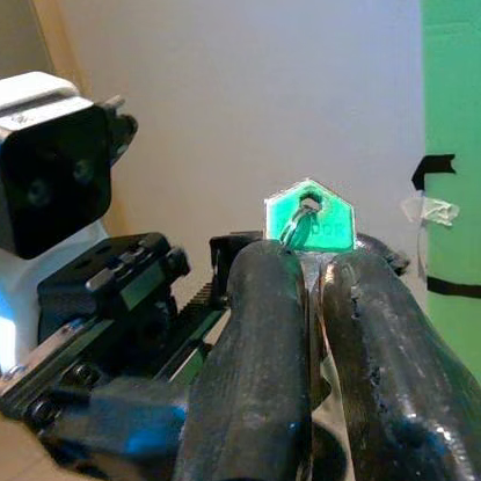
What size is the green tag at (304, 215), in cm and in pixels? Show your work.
Real size ~ 2.1 cm
Edges: (265, 215), (354, 215)
Apparent size = 354 - 265 = 89 px
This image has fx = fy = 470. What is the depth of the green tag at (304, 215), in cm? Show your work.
Depth = focal length * real size / apparent size = 470 * 2.1 / 89 = 11.1 cm
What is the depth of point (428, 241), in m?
0.429
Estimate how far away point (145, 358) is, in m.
0.152
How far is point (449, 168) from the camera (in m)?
0.387
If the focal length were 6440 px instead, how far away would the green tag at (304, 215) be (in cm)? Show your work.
Depth = focal length * real size / apparent size = 6440 * 2.1 / 89 = 152.0 cm
